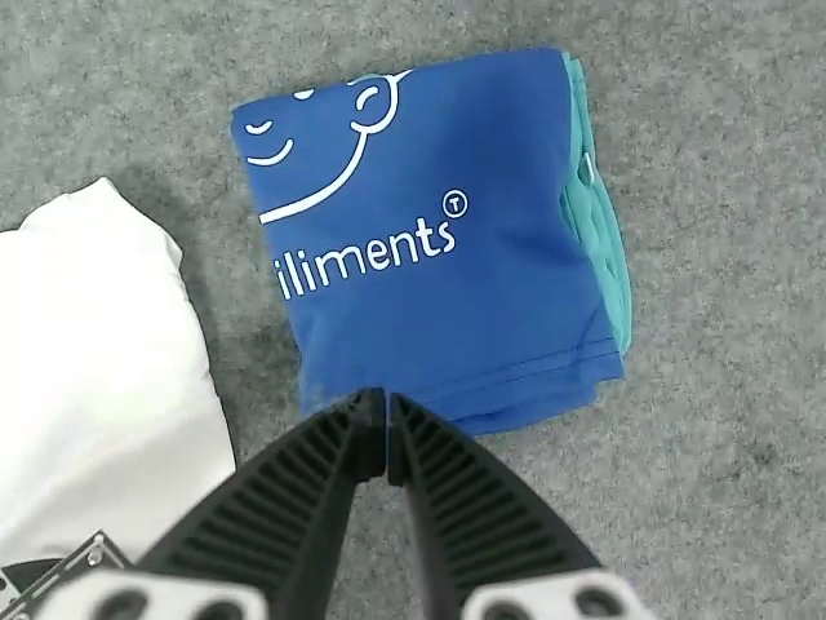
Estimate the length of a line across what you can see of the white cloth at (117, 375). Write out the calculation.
Physical size ≈ 16.8 cm
Endpoints: (117, 193), (117, 543)
Size in pixels = 543 - 193 = 350 px
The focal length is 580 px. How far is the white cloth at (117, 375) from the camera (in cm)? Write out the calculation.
Depth = focal length · physical size / size in pixels = 580 · 16.8 / 350 = 27.8 cm
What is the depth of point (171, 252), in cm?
28.2
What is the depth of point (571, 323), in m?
0.26
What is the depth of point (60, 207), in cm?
27.3
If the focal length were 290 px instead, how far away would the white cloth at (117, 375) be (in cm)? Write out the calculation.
Depth = focal length · physical size / size in pixels = 290 · 16.8 / 350 = 13.9 cm
